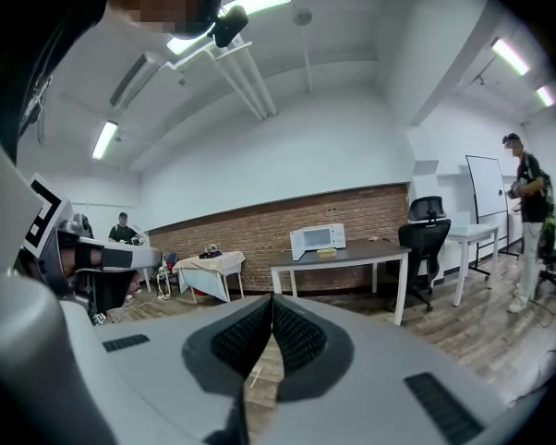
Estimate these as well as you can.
The z-distance from the camera to the surface at (386,136) is 1.39m.
The camera sees the surface at (368,132) at a depth of 1.46m.
The surface at (368,132) and the surface at (297,194) sit about 1.27m from each other.
Measured from the camera, the surface at (342,157) is 1.57m away.
Straight-line distance, the surface at (370,177) to the surface at (371,235): 0.73m.
From the lens, the surface at (370,177) is about 1.48m away.
Along the camera's viewing axis, the surface at (278,195) is 1.80m out.
By my estimate, the surface at (371,235) is 1.59m from the camera.
